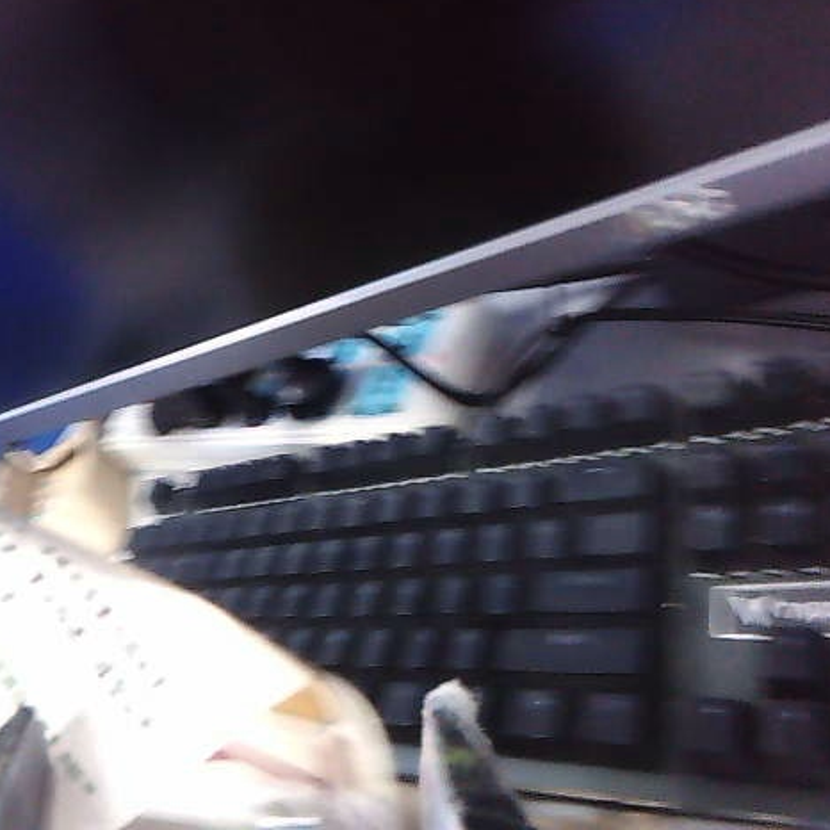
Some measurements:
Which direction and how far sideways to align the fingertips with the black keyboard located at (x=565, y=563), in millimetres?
90 millimetres right
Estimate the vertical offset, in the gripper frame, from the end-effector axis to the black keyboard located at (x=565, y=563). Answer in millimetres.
103 millimetres down
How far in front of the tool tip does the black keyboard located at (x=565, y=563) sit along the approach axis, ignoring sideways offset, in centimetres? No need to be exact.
14 centimetres
